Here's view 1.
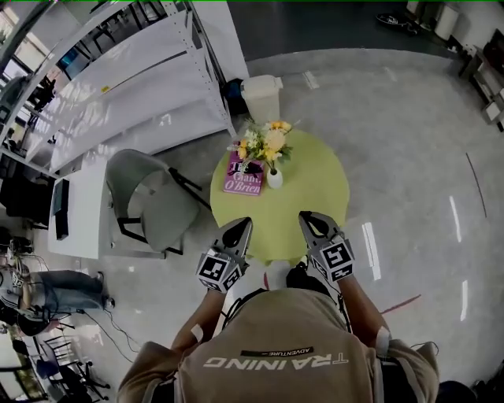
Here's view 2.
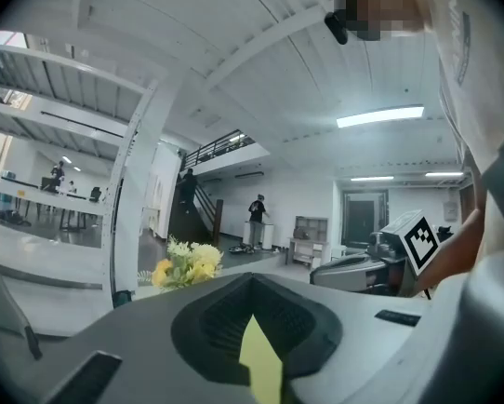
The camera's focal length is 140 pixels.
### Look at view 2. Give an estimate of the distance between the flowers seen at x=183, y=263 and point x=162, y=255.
8.1 ft.

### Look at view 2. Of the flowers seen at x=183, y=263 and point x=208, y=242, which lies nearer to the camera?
The flowers seen at x=183, y=263.

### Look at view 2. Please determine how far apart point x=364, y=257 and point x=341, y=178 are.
15.4 ft.

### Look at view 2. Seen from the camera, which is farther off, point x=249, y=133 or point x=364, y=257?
Point x=249, y=133.

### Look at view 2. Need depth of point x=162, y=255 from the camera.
7.1 ft.

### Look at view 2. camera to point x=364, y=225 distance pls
16.8 ft.

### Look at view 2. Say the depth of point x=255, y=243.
14.0 ft.

